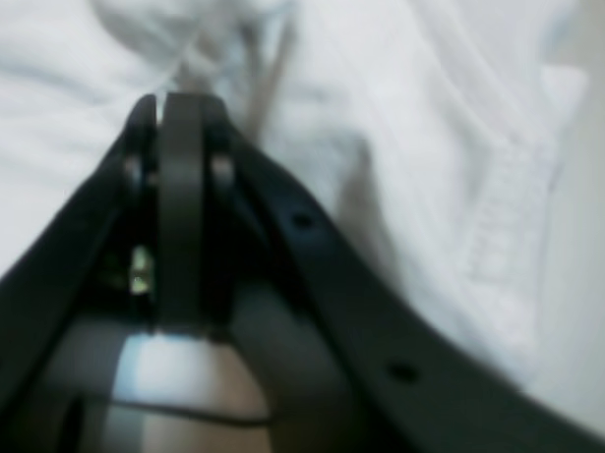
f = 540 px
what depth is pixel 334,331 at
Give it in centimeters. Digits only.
6.6
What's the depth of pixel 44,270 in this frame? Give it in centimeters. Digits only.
6.8
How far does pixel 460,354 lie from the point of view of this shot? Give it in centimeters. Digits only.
6.6
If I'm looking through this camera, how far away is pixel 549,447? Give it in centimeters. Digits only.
5.6
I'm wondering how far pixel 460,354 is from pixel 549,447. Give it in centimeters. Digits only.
1.3
